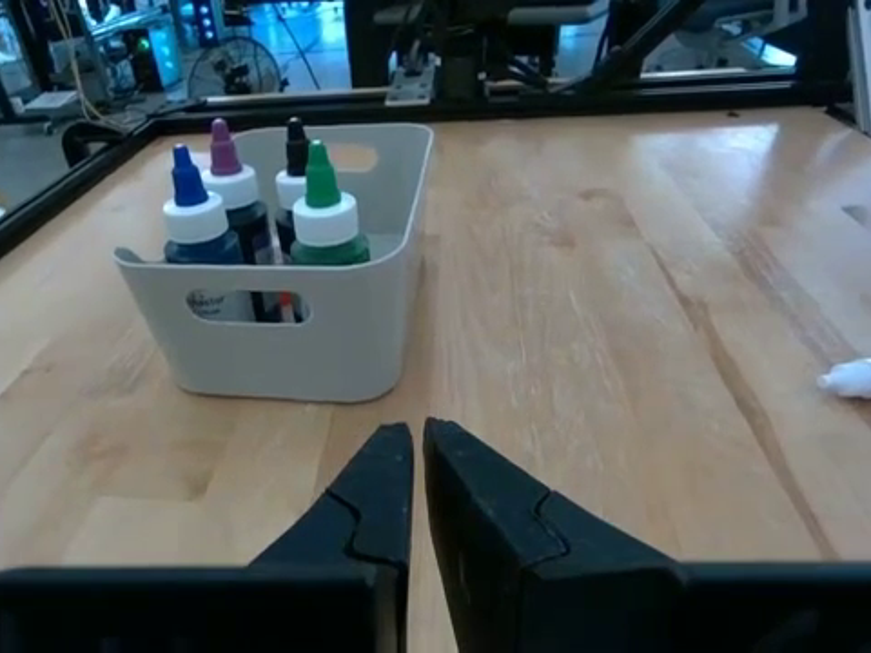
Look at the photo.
**What is the depth gap between the gripper fingertips and the light grey plastic tray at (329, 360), along the approach direction only?**
154 millimeters

**sideways move needed to align with the light grey plastic tray?**
23 millimeters left

